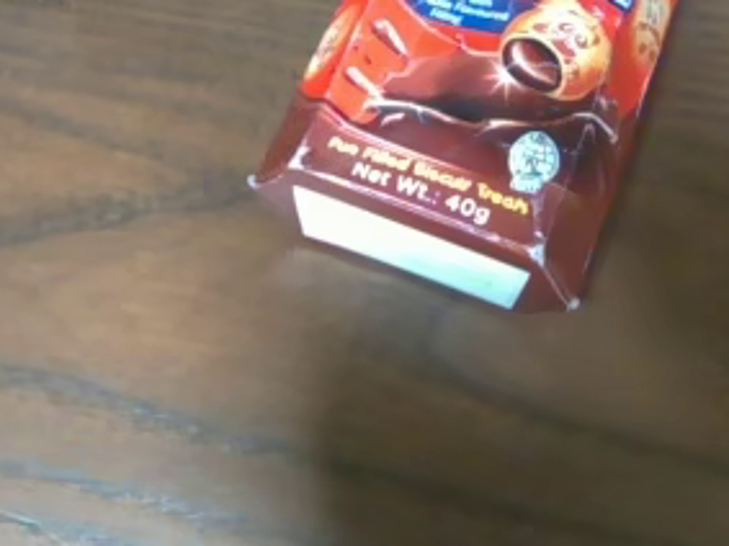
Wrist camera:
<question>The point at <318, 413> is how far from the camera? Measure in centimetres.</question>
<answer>20.0 centimeters</answer>
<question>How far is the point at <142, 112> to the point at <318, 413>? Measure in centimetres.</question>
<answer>9.4 centimeters</answer>
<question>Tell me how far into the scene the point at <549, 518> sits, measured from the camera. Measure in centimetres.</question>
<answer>19.3 centimeters</answer>
